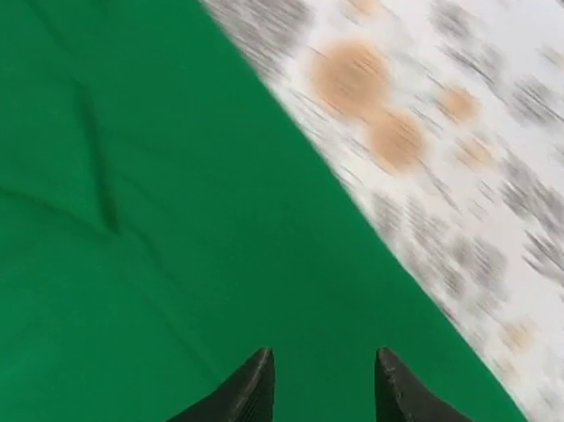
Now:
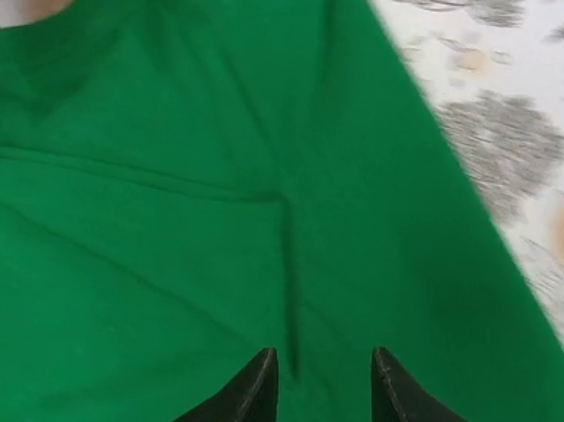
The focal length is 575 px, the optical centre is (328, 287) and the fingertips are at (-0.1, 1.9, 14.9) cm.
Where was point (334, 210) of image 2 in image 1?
[127, 87]
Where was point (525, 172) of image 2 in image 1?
[280, 37]
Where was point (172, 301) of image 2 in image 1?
out of view
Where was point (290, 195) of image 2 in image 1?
[86, 79]
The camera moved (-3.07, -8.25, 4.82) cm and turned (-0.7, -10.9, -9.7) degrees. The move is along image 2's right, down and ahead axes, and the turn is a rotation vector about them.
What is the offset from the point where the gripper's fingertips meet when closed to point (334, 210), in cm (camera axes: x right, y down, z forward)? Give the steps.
In image 1: (127, 87)
Lens distortion: small
Corrected for the turn = (127, 87) rotated by (0.7, 10.9, 9.7) degrees = (277, 67)
Parallax in y = 67 - 210 = -143 px
Pixels from centre = 67 - 287 = -220 px
Depth = (focal length · move down - pixels from centre · move ahead) / parallax = (575 · (-8.25) - (-220) · 4.82) / (-143) = (-4743.75 - (-1060.4)) / (-143) = -3683.35 / (-143) = 25.8 cm
Right of the camera = (x - centre x) · depth / focal length = (334 - 328) · 25.8 / 575 = 0.3 cm
Down from the camera = (y - centre y) · depth / focal length = (210 - 287) · 25.8 / 575 = -3.5 cm
From the fingertips = (right, down, depth) - fingertips = (0.3, -3.5, 25.8) - (-0.1, 1.9, 14.9) = (0.4, -5.4, 10.9) cm
Is that point where the fingertips would close? no
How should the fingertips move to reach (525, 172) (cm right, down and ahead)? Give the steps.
In image 1: (280, 37)
Lens distortion: small
Corrected for the turn = (280, 37) rotated by (0.7, 10.9, 9.7) degrees = (433, 31)
Parallax in y = 31 - 172 = -141 px
Pixels from centre = 31 - 287 = -256 px
Depth = (focal length · move down - pixels from centre · move ahead) / parallax = (575 · (-8.25) - (-256) · 4.82) / (-141) = (-4743.75 - (-1233.92)) / (-141) = -3509.83 / (-141) = 24.9 cm
Right of the camera = (x - centre x) · depth / focal length = (525 - 328) · 24.9 / 575 = 8.5 cm
Down from the camera = (y - centre y) · depth / focal length = (172 - 287) · 24.9 / 575 = -5.0 cm
From the fingertips = (right, down, depth) - fingertips = (8.5, -5.0, 24.9) - (-0.1, 1.9, 14.9) = (8.6, -6.9, 10.0) cm
Is that point where the fingertips would close? no
